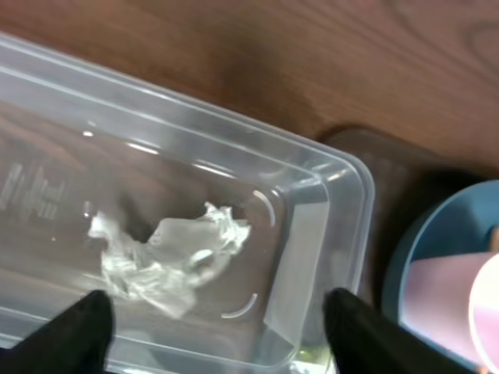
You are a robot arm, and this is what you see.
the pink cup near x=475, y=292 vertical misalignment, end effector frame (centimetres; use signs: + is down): 7
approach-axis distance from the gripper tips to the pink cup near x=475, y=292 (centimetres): 8
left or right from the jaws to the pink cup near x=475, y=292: right
